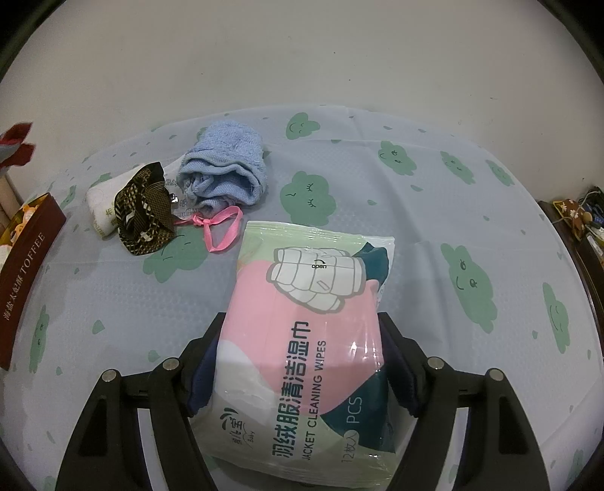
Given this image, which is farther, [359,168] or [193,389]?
[359,168]

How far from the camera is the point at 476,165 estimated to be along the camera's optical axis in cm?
24.5

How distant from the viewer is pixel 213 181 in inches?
6.09

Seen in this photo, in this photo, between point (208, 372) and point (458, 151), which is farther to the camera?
point (458, 151)

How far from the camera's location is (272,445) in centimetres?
6.3

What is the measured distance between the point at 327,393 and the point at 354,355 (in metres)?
0.018

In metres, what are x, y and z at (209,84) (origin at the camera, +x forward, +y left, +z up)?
(0.270, 0.148, 0.271)

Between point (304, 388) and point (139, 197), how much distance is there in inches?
6.61

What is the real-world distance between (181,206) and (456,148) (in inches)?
14.62

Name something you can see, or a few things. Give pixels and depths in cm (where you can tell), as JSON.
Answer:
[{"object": "toffee box", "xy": [26, 264]}, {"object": "cluttered side shelf", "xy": [581, 219]}, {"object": "cloud-printed tablecloth", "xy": [377, 211], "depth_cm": 17.5}]

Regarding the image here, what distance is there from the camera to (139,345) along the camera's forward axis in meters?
0.110

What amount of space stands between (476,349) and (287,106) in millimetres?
381

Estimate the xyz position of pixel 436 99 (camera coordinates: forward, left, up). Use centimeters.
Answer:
(27.9, -22.6, 26.5)

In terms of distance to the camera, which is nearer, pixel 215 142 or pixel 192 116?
pixel 215 142

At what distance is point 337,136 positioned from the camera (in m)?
0.257

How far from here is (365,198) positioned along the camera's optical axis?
0.605 feet

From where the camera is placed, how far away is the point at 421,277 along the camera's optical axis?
0.450ft

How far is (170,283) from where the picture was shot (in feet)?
0.449
